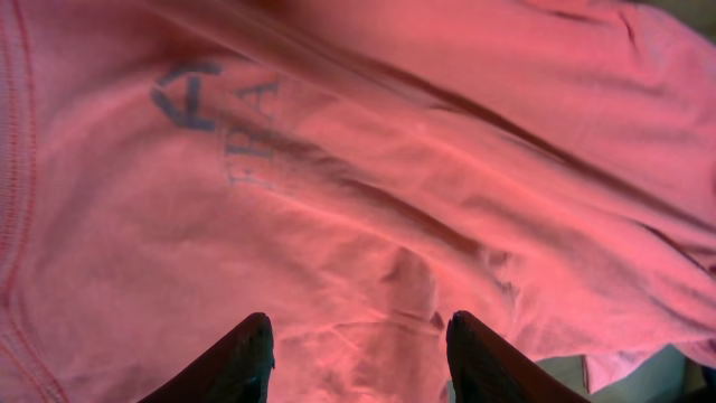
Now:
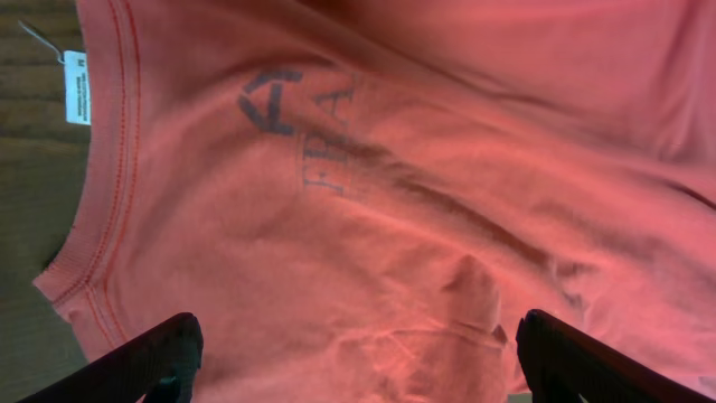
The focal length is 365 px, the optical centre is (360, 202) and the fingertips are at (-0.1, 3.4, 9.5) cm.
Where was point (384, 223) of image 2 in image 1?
[318, 217]
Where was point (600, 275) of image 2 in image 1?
[527, 264]
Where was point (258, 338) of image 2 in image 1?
[192, 344]
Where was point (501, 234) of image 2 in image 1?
[434, 227]
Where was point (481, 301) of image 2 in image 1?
[419, 290]
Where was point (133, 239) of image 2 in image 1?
[38, 247]
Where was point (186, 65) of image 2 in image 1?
[87, 55]
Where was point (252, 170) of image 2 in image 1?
[172, 167]
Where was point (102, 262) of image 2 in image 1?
[1, 275]
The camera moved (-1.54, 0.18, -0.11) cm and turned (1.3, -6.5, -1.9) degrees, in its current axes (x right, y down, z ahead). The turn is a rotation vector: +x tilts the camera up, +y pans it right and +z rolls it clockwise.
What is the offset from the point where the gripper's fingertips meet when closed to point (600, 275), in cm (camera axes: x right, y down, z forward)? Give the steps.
Same point in image 1: (527, 264)
Lens distortion: small, but the shift is too small to rely on once the turn is undone
Estimated depth ≈ 26.0 cm
Right of the camera ≈ 17.3 cm
Down from the camera ≈ 5.3 cm
Offset = (right, down, depth) - fingertips = (17.3, 5.3, 26.0) - (-0.1, 3.4, 9.5) = (17.4, 1.9, 16.5) cm
Between the fingers? no
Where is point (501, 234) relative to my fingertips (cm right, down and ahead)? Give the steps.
Same point in image 1: (434, 227)
Lens distortion: small
Corrected for the turn = (434, 227) rotated by (-1.3, 6.5, 1.9) degrees = (477, 239)
Shift in x = 477 - 501 = -24 px
Pixels from centre = 477 - 360 = 117 px
Depth = (focal length · move right - pixels from centre · move ahead) / shift = (365 · (-1.54) - 117 · (-0.11)) / (-24) = (-562.1 - (-12.87)) / (-24) = -549.23 / (-24) = 22.9 cm
Right of the camera = (x - centre x) · depth / focal length = (501 - 360) · 22.9 / 365 = 8.8 cm
Down from the camera = (y - centre y) · depth / focal length = (234 - 202) · 22.9 / 365 = 2.0 cm
Offset = (right, down, depth) - fingertips = (8.8, 2.0, 22.9) - (-0.1, 3.4, 9.5) = (8.9, -1.4, 13.4) cm
Between the fingers? no
